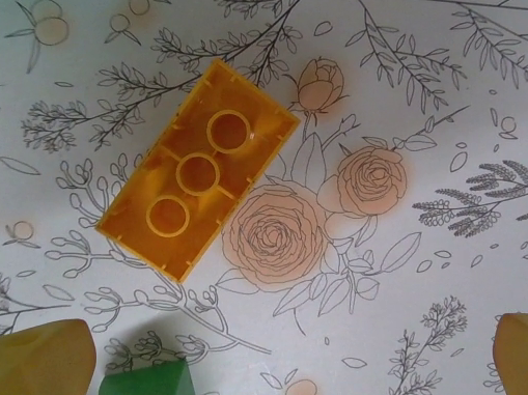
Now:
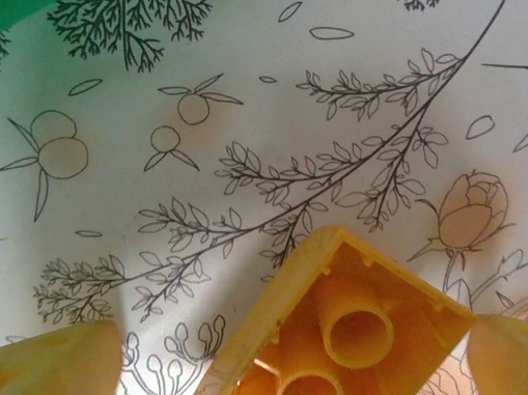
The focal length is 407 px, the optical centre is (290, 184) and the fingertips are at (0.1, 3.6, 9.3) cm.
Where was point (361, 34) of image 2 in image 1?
out of view
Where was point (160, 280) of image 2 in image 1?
[110, 120]
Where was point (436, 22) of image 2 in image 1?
out of view
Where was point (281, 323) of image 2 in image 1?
[179, 114]
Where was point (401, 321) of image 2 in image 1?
[258, 129]
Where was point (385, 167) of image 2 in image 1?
[262, 51]
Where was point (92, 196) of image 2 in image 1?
[68, 58]
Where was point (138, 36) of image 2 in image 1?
out of view
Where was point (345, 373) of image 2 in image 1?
[221, 159]
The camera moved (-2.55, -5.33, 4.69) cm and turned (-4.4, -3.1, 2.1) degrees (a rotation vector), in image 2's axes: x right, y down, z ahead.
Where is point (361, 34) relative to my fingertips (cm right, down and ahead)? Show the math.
Same point in image 1: out of view, so can't triangulate
Depth by eye ~ 8.5 cm
Right of the camera = (x - centre x) * depth / focal length = (361 - 290) * 8.5 / 407 = 1.5 cm
Down from the camera = (y - centre y) * depth / focal length = (34 - 184) * 8.5 / 407 = -3.1 cm
From the fingertips = (right, down, depth) - fingertips = (1.5, -3.1, 8.5) - (0.1, 3.6, 9.3) = (1.4, -6.7, -0.8) cm
If I closed now, would that point be between the fingertips? no
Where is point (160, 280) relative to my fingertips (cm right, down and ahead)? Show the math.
Same point in image 1: (110, 120)
Lens distortion: small
Without the rotation = (110, 120) rotated by (4.4, 3.1, -2.1) degrees = (131, 96)
Shift in y = 96 - 280 = -184 px
Pixels from centre = 96 - 184 = -88 px
Depth = (focal length * move down - pixels from centre * move ahead) / shift = (407 * (-5.33) - (-88) * 4.69) / (-184) = (-2169.31 - (-412.72)) / (-184) = -1756.59 / (-184) = 9.5 cm
Right of the camera = (x - centre x) * depth / focal length = (160 - 290) * 9.5 / 407 = -3.0 cm
Down from the camera = (y - centre y) * depth / focal length = (280 - 184) * 9.5 / 407 = 2.2 cm
From the fingertips = (right, down, depth) - fingertips = (-3.0, 2.2, 9.5) - (0.1, 3.6, 9.3) = (-3.1, -1.4, 0.2) cm
If I closed now, would that point be between the fingertips? maybe
